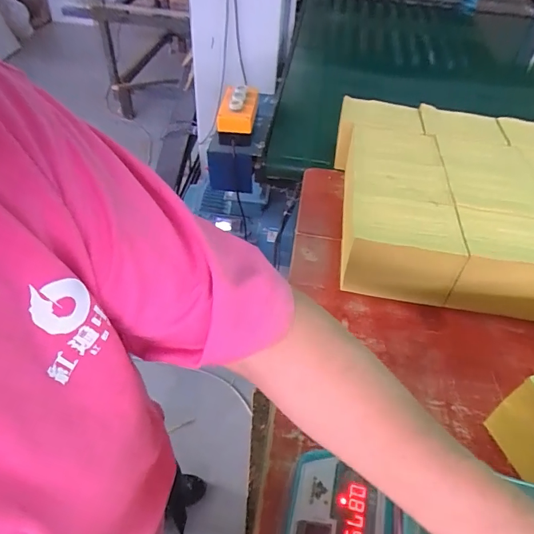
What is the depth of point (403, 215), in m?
0.667
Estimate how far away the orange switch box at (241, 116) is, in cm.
90.1
